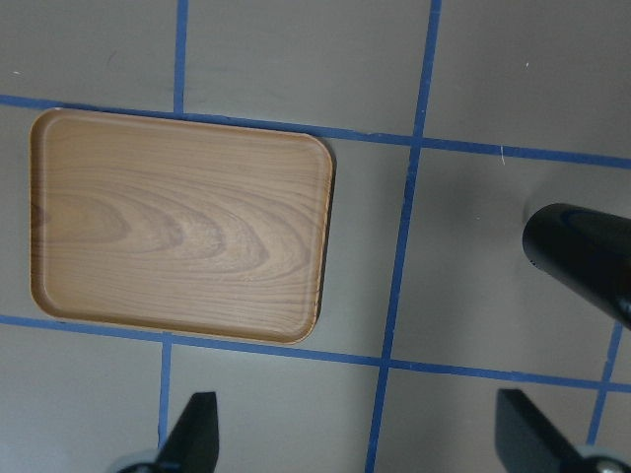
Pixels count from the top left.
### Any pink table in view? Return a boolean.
false

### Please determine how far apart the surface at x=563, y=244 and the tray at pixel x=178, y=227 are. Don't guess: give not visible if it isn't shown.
36.4 cm

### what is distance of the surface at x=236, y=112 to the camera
46.2 cm

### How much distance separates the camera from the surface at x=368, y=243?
48.1 cm

